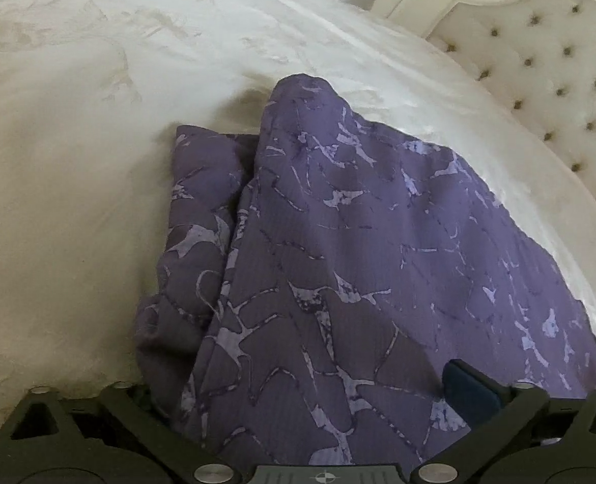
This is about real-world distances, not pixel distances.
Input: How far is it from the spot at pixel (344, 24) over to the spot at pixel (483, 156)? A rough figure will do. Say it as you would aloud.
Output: Forty-four centimetres
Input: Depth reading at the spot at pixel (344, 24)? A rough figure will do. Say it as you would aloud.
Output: Seventy-seven centimetres
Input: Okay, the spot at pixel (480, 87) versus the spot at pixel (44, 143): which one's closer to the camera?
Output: The spot at pixel (44, 143)
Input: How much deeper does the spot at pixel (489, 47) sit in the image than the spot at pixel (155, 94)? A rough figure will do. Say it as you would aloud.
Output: Eighty-seven centimetres
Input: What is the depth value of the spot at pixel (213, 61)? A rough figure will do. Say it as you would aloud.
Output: Twenty-nine centimetres
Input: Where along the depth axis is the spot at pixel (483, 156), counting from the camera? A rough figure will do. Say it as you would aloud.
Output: Sixty-four centimetres
